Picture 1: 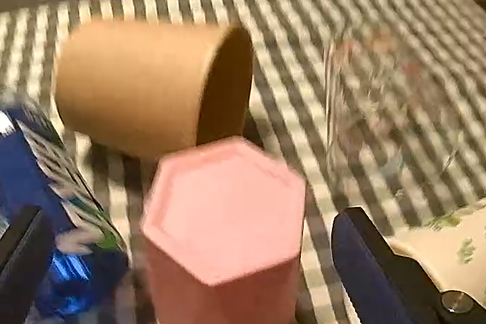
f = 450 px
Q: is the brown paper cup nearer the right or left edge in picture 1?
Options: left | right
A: left
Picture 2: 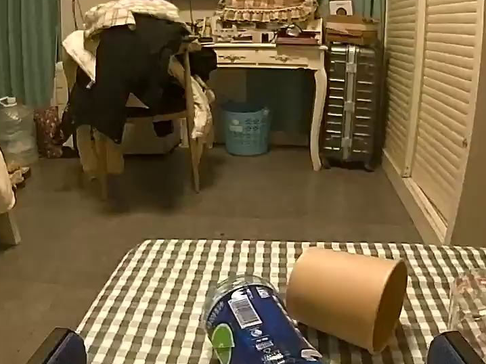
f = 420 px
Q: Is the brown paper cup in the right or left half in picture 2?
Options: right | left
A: right
